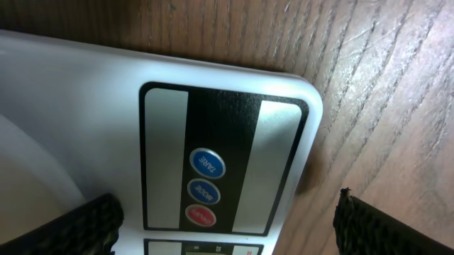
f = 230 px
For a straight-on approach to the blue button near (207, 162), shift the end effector 0.01 metres left and 0.02 metres up.
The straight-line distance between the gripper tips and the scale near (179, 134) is 0.04 metres.
